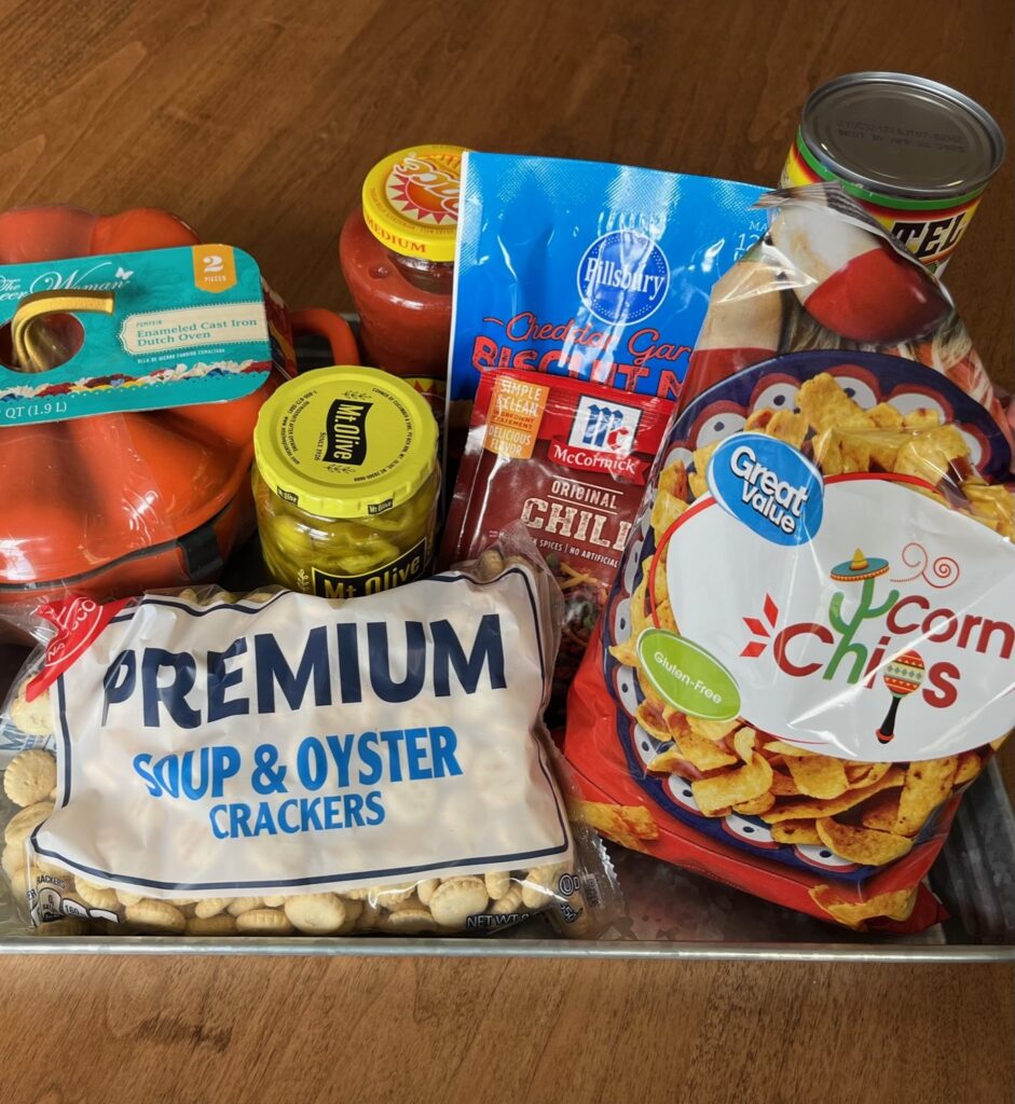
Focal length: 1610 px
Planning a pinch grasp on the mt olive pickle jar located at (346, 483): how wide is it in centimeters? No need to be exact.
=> Roughly 8 cm.
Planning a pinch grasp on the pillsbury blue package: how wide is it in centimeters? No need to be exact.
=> Roughly 11 cm.
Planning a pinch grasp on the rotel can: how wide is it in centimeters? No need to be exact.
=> Roughly 7 cm.
